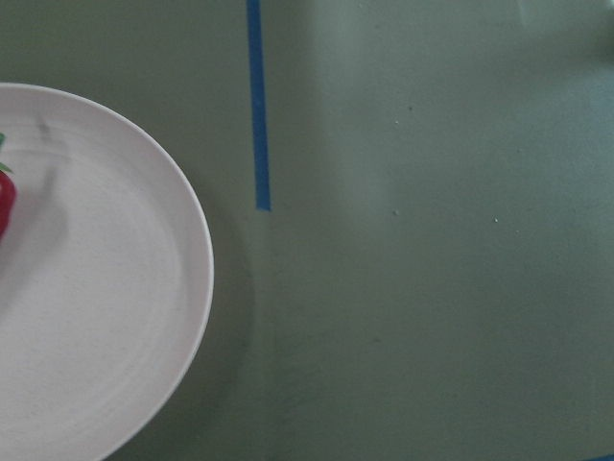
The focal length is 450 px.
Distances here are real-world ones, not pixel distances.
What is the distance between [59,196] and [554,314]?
36.7 cm

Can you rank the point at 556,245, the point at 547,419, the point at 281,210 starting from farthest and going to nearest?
the point at 556,245
the point at 547,419
the point at 281,210

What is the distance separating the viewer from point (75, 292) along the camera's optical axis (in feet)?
0.87

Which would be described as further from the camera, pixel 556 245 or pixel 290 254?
pixel 556 245

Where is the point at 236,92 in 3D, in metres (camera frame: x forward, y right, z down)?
(0.319, -0.051, -0.100)

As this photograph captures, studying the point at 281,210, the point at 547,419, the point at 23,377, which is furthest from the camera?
the point at 547,419

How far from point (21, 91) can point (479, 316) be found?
0.34 m

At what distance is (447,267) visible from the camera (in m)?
0.34

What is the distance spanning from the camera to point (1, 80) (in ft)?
0.92

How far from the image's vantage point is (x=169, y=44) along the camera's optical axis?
313 mm

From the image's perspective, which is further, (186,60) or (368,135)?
(368,135)

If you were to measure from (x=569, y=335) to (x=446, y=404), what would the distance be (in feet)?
0.40

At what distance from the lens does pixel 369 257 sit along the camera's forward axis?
1.056ft

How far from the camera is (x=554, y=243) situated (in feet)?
1.19

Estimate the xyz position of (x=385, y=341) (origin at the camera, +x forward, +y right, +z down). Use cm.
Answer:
(31.4, 5.5, 7.6)

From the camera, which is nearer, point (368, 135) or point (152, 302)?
point (152, 302)

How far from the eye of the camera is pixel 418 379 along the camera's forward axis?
31.6 centimetres

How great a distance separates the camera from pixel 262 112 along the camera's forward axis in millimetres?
321

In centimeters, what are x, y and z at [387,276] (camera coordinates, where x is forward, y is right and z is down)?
(32.2, 5.8, 3.1)

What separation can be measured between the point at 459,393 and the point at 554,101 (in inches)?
10.35

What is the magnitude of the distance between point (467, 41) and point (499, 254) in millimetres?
181

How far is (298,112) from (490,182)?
6.43 inches

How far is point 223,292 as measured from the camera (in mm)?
292
